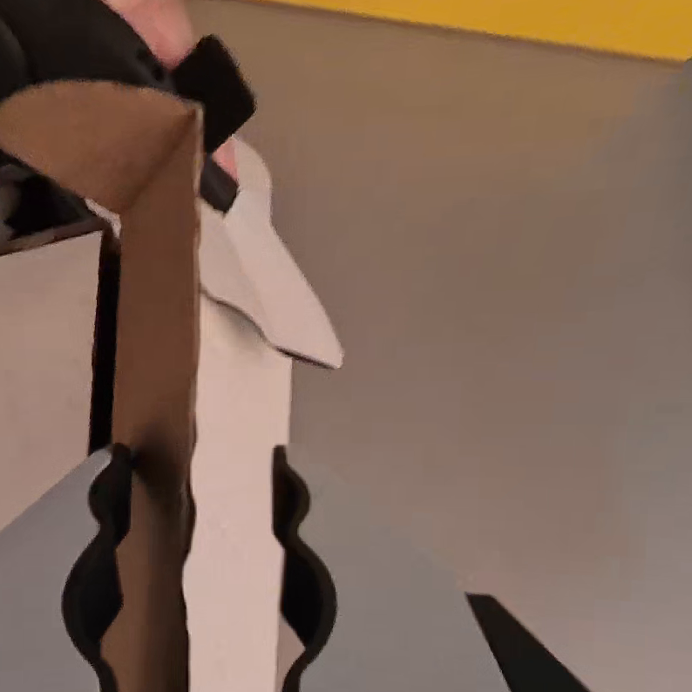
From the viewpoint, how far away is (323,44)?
346 millimetres

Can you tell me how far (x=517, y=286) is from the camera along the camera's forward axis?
357 mm

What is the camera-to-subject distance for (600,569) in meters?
0.340

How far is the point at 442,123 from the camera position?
0.361 metres

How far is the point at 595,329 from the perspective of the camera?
0.367m

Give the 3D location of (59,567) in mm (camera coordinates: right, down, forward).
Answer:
(-40, 31, 89)

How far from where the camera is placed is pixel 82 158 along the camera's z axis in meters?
0.160

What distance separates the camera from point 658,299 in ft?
1.261

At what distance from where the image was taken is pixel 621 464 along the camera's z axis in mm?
357

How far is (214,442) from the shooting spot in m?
0.205
